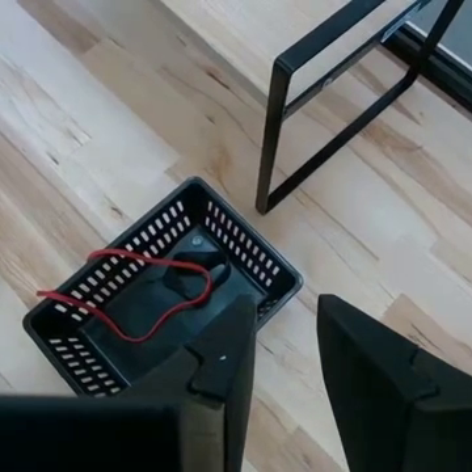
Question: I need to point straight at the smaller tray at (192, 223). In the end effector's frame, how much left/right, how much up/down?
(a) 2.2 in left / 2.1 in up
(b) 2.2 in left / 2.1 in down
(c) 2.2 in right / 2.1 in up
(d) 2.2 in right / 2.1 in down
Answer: (b) 2.2 in left / 2.1 in down

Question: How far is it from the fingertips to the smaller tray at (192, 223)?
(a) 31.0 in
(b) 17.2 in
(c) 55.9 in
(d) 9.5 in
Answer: (d) 9.5 in

